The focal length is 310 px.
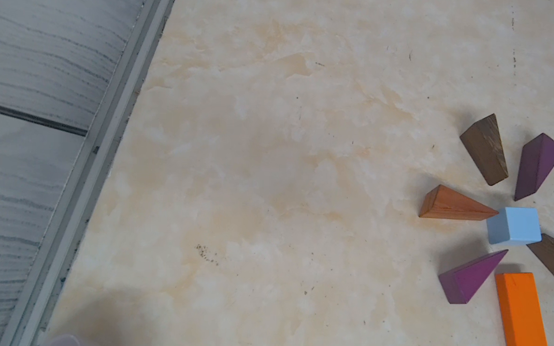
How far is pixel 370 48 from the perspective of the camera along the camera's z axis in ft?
1.194

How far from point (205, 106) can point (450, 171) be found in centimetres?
26.4

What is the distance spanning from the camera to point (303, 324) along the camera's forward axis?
27.1cm

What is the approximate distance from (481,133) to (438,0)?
0.595ft

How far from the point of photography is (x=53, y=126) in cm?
33.8

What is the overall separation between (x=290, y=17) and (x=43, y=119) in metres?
0.276

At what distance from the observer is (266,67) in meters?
0.357

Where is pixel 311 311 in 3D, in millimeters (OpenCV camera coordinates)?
(32, 118, 274)

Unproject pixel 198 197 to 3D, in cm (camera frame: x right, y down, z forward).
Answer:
(-7.5, 2.4, 31.1)

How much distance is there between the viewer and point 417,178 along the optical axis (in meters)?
0.313

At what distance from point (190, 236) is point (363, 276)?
0.543ft

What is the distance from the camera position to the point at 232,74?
1.164 feet

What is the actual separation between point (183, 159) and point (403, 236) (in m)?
0.229

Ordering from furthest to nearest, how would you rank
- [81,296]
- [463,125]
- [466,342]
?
[463,125]
[81,296]
[466,342]

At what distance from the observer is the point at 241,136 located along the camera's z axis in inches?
13.03

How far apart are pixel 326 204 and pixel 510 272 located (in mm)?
186

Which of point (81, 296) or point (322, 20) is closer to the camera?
point (81, 296)

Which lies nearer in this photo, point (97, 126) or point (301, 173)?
point (301, 173)

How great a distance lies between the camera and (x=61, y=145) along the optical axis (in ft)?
1.143

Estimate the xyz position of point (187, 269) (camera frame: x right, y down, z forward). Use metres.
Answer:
(-0.081, 0.084, 0.289)

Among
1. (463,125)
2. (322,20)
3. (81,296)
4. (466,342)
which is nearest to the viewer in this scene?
(466,342)

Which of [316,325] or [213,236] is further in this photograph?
[213,236]

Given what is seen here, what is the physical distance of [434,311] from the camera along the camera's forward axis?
271 millimetres
